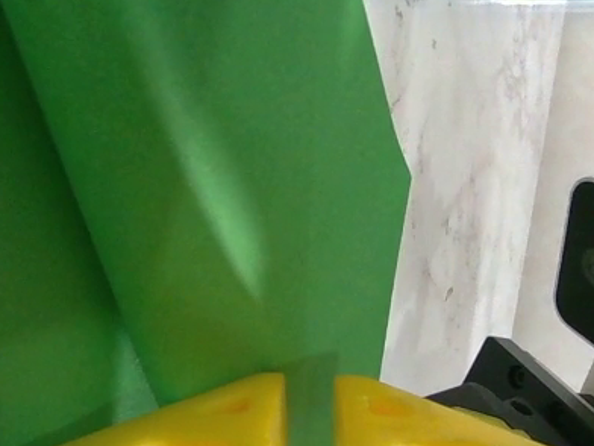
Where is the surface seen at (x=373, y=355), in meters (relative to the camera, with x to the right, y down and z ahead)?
(0.014, 0.025, 0.112)

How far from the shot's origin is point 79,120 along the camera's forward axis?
63mm

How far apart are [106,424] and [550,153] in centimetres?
71.0

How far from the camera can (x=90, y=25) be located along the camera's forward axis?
0.060 meters

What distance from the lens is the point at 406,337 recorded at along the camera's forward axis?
0.217m

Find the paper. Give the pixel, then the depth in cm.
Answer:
[202, 119], 7.2 cm

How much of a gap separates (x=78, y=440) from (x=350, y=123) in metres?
0.057

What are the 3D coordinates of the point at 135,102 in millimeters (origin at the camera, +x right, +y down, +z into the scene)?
(-18, -13, 65)

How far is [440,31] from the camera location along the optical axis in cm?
19.6

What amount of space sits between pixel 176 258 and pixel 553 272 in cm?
67.5

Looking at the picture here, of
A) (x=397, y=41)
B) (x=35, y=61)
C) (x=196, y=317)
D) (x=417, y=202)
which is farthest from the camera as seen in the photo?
(x=417, y=202)

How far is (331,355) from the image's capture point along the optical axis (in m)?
0.102

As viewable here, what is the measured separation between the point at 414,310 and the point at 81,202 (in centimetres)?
17.2

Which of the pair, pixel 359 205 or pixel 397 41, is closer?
pixel 359 205

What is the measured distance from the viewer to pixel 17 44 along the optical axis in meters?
0.058

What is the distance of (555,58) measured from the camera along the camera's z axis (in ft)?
2.108

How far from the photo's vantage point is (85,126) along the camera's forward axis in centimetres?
6.4

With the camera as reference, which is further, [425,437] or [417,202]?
[417,202]
